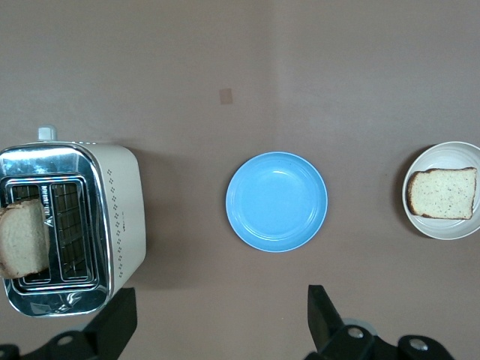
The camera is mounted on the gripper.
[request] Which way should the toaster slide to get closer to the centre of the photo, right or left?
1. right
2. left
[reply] 1. right
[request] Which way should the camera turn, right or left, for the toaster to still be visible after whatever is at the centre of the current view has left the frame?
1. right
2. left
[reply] 2. left
